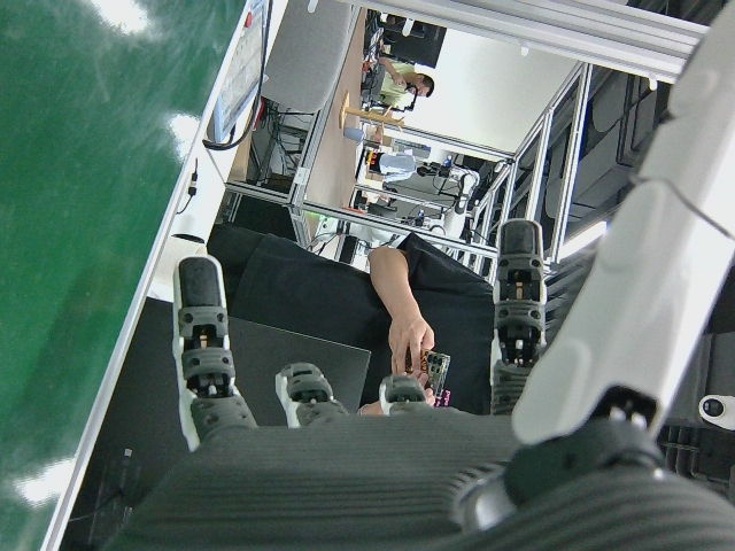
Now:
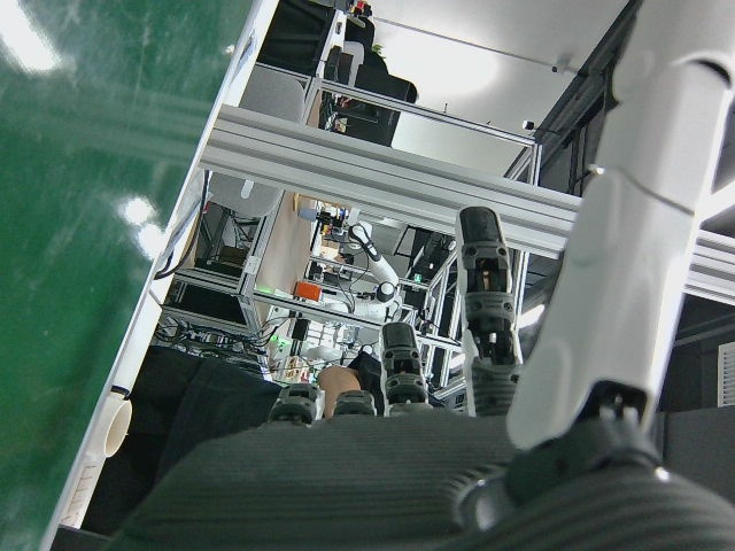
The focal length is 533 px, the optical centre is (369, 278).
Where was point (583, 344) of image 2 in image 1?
moved
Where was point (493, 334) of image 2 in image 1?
moved
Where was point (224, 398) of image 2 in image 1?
[284, 266]
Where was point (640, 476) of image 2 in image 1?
on the gripper
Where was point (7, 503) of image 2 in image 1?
[187, 48]
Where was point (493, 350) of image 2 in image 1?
moved
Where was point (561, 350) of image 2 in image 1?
on the gripper
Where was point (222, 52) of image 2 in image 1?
out of view
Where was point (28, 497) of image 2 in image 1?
[194, 65]
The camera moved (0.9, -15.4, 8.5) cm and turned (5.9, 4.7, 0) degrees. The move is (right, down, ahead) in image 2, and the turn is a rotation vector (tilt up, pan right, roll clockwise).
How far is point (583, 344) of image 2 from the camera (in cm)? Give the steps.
In image 1: it moved, so can't triangulate
Depth ≈ 8.4 cm
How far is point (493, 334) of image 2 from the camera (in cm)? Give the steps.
In image 1: it moved, so can't triangulate
Depth ≈ 19.0 cm
